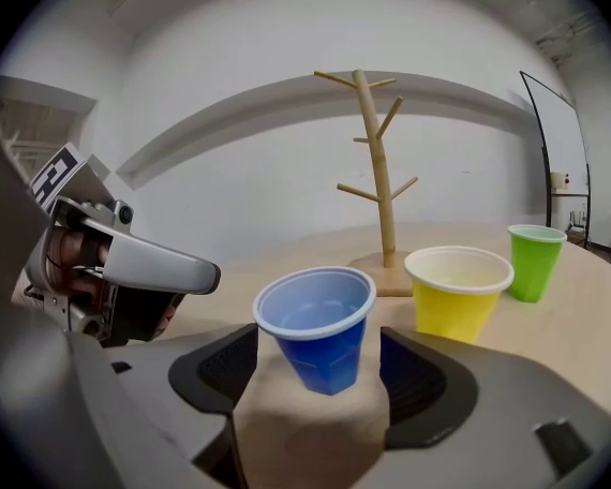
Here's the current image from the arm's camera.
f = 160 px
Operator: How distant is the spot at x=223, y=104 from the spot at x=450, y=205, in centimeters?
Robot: roughly 134.6 centimeters
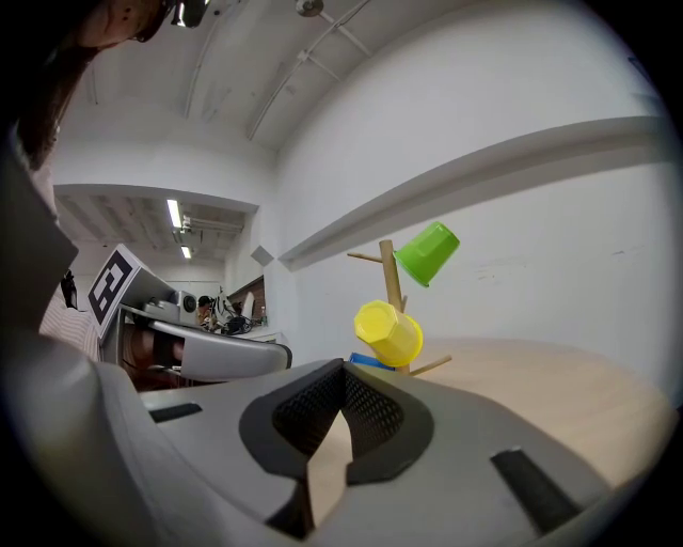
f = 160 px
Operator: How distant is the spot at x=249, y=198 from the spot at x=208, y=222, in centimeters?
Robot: roughly 234.9 centimeters
